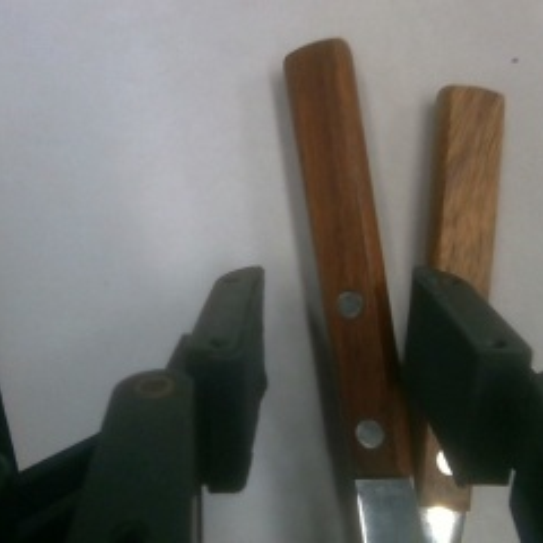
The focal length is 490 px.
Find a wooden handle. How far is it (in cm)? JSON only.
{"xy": [320, 66], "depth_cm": 11.3}
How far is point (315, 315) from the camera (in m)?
0.118
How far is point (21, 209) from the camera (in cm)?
11.3
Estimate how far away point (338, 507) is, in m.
0.114
